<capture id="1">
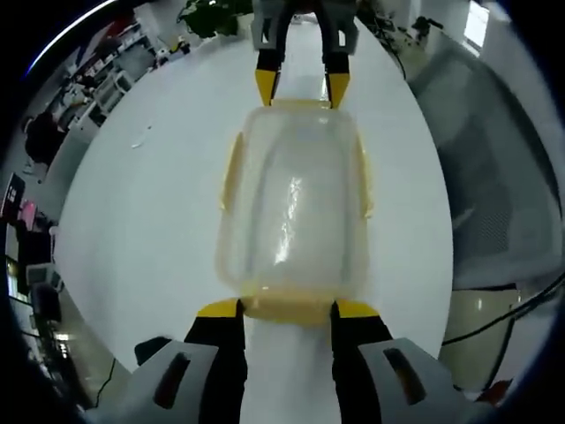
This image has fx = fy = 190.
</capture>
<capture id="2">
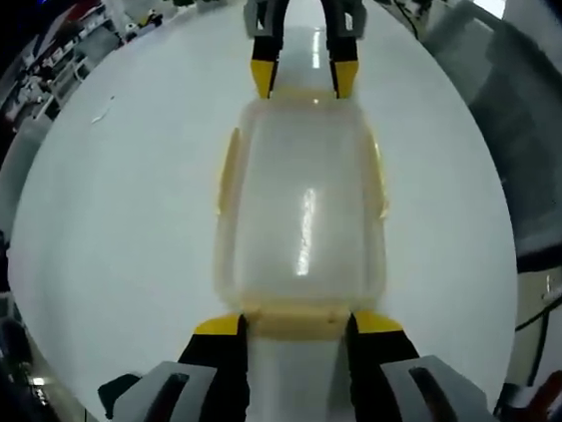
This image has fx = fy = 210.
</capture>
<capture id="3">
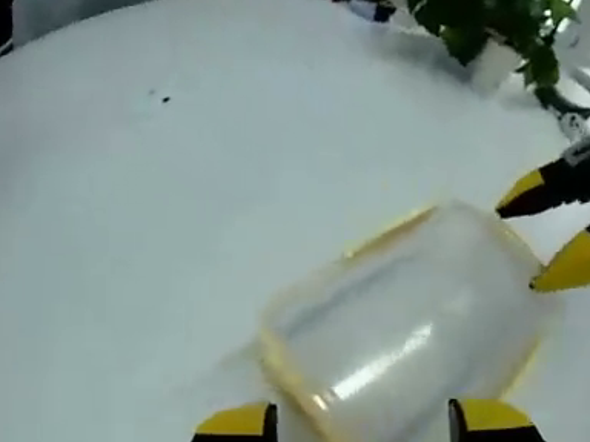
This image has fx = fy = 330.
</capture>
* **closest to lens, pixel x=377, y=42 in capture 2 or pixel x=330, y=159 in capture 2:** Pixel x=330, y=159 in capture 2
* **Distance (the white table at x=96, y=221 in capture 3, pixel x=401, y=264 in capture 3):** 26.1 cm
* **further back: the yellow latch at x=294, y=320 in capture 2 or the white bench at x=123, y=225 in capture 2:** The white bench
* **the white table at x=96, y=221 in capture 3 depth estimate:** 24.3 cm
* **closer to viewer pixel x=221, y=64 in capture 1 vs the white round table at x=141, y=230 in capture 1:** The white round table at x=141, y=230 in capture 1
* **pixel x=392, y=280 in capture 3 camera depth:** 24.2 cm
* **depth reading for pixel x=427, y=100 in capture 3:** 45.2 cm
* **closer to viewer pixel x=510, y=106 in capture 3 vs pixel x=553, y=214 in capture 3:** Pixel x=553, y=214 in capture 3
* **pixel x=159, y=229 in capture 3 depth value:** 24.6 cm
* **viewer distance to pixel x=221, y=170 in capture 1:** 24.4 cm
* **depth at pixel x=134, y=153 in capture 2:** 19.1 cm
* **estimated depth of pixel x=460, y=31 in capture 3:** 49.3 cm
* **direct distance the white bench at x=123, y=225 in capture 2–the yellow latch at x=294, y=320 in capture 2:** 17.1 cm
